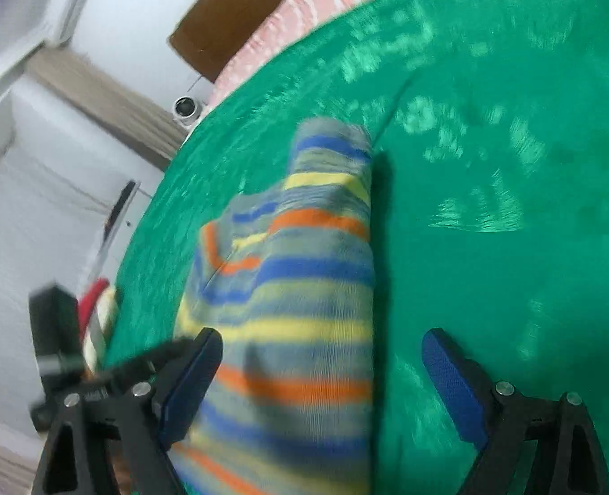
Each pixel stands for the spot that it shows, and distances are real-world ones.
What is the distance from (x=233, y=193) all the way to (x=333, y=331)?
26.9 centimetres

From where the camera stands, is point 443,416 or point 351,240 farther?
point 351,240

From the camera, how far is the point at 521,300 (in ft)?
0.269

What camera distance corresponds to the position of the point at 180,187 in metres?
0.580

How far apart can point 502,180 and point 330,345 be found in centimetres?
11.7

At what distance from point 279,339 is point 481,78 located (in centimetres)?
21.8

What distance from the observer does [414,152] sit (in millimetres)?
159

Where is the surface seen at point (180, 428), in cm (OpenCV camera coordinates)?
(-4.0, 5.6, 6.5)

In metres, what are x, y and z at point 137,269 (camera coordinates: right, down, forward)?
(-0.395, 0.050, 0.553)

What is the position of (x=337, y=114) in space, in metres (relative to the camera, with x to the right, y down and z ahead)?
(0.032, -0.136, 0.255)

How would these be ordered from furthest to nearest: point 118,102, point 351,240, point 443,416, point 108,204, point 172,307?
point 108,204
point 118,102
point 172,307
point 351,240
point 443,416

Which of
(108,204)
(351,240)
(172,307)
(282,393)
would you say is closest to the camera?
(282,393)

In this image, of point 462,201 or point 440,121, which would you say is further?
point 440,121

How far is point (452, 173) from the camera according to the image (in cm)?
13.2

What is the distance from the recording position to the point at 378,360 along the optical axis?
12.0 cm

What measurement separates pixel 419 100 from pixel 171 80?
200.4 centimetres

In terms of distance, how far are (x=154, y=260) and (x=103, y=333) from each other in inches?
10.76

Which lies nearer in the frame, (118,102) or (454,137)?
(454,137)

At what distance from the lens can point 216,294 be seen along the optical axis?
0.688 ft

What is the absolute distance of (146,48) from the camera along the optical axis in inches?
49.89

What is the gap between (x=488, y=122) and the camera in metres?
0.126

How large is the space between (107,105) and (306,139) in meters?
2.164

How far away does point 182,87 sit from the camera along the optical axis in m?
1.558
